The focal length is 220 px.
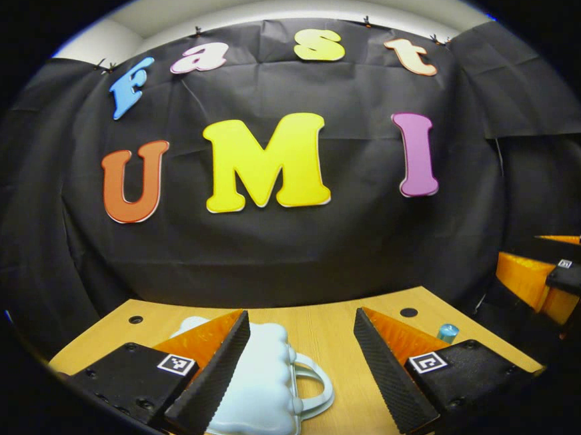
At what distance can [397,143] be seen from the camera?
583 mm

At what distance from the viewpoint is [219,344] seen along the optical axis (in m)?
0.085

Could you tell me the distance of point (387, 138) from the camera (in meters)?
0.581

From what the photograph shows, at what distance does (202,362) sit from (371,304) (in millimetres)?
632

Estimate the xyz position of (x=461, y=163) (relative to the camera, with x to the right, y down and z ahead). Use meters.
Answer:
(0.635, -0.238, 0.578)

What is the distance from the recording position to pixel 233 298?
2.012 feet

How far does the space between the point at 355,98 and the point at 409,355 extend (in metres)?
0.747

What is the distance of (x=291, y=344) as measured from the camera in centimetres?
43.5

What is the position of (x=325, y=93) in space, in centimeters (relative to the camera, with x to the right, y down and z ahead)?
(10.6, -45.8, 57.0)

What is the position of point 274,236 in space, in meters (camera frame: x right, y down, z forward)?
(-0.046, 0.062, 0.592)

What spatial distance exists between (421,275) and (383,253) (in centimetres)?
20.0

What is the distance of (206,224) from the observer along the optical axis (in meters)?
0.585

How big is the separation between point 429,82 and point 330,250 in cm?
86.8

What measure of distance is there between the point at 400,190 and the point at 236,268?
570 mm

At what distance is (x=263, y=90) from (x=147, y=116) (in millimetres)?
436

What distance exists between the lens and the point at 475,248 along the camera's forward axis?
23.56 inches

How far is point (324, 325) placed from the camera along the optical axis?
1.647 feet

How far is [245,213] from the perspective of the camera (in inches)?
23.06
